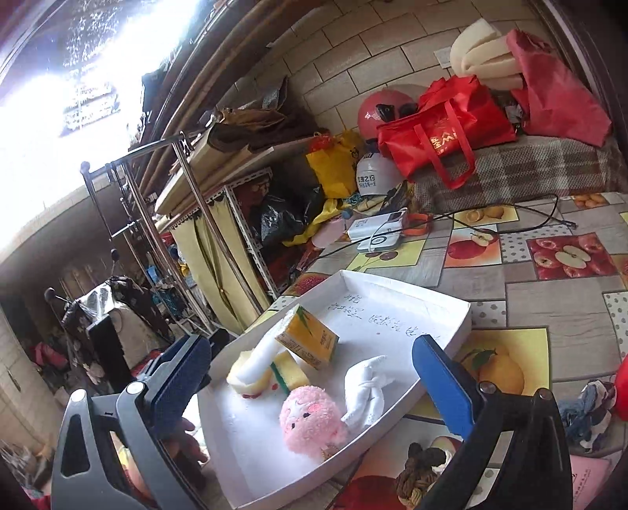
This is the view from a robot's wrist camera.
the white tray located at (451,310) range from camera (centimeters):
24
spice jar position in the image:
Not in frame
